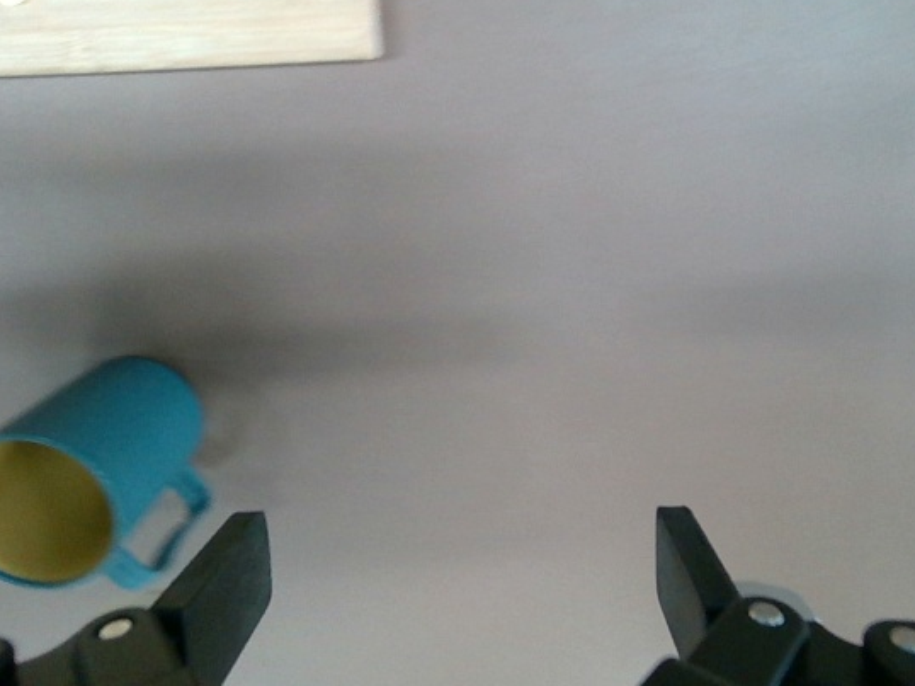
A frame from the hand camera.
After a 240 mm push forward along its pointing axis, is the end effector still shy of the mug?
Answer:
no
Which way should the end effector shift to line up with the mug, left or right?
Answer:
left
